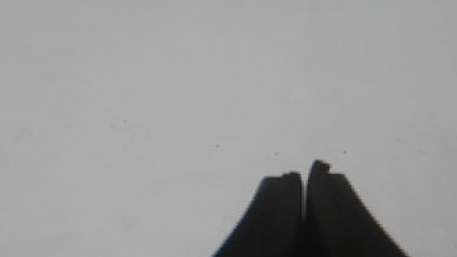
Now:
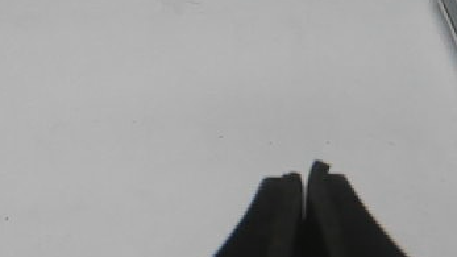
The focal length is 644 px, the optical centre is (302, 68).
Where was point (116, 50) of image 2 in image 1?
[87, 21]
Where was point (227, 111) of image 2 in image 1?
[224, 108]
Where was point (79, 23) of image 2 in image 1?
out of view
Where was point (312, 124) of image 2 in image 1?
[327, 125]
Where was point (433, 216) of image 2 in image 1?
out of view
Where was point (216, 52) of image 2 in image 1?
[211, 21]
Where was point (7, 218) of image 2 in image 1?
out of view
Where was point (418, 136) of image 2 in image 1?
[454, 141]
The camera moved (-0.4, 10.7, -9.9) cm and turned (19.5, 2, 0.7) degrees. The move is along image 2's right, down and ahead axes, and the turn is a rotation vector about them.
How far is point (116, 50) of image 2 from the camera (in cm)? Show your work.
Same point in image 1: (87, 21)
Lens distortion: small
Corrected for the turn = (87, 21) rotated by (-19.5, -2, -0.7) degrees = (54, 248)
Disparity in y = 248 - 50 = 198 px
Pixels from centre = 248 - 68 = 180 px
Depth = (focal length · move down - pixels from centre · move ahead) / disparity = (644 · 10.7 - 180 · (-9.9)) / 198 = (6890.8 - (-1782)) / 198 = 8672.8 / 198 = 43.8 cm
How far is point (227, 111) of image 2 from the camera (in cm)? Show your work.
Same point in image 1: (224, 108)
Lens distortion: small
Corrected for the turn = (224, 108) rotated by (-19.5, -2, -0.7) degrees = (195, 344)
Disparity in y = 344 - 111 = 233 px
Pixels from centre = 344 - 68 = 276 px
Depth = (focal length · move down - pixels from centre · move ahead) / disparity = (644 · 10.7 - 276 · (-9.9)) / 233 = (6890.8 - (-2732.4)) / 233 = 9623.2 / 233 = 41.3 cm
